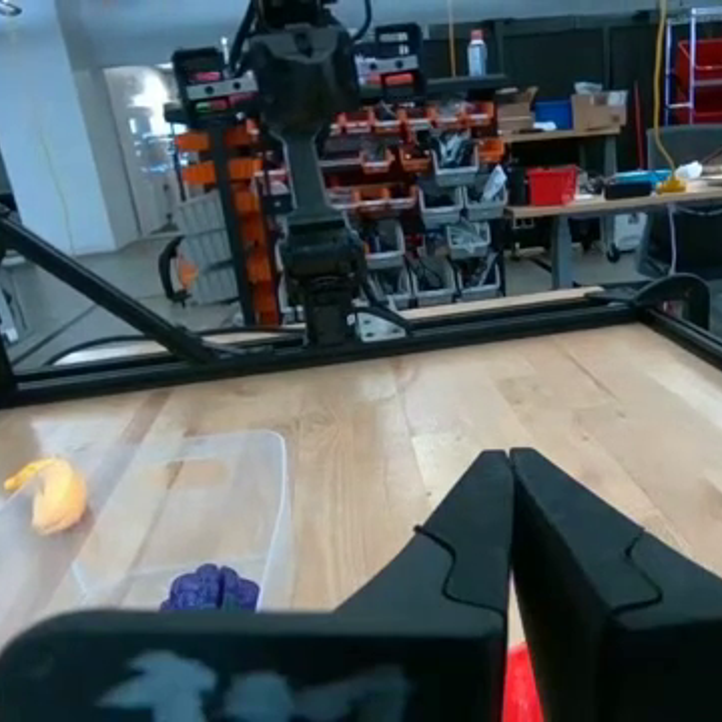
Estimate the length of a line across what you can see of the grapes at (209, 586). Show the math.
True size ~ 4.2 cm
Edges: (169, 587), (259, 585)
Apparent size = sqrt((259 - 169)**2 + (587 - 585)**2) = 90 px
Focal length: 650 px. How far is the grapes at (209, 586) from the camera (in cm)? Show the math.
Distance = focal length * true size / apparent size = 650 * 4.2 / 90 = 30.3 cm
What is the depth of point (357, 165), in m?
2.223
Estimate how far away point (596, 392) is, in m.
0.590
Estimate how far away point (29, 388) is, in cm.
68.1
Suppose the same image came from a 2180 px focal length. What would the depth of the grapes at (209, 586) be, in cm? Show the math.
Distance = focal length * true size / apparent size = 2180 * 4.2 / 90 = 101.7 cm
